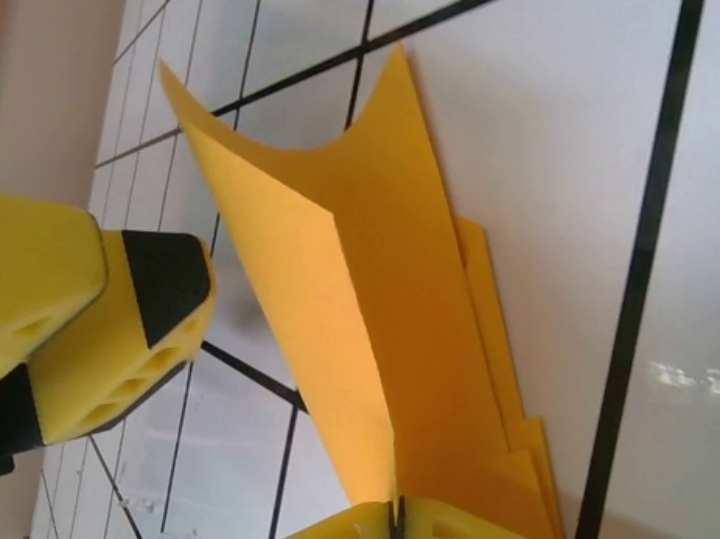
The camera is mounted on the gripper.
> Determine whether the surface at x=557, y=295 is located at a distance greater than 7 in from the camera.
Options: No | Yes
No
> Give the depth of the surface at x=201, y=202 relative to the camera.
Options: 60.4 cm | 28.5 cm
28.5 cm
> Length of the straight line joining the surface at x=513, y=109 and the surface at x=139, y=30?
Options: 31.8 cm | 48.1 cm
48.1 cm
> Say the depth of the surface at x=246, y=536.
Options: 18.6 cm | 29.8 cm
18.6 cm
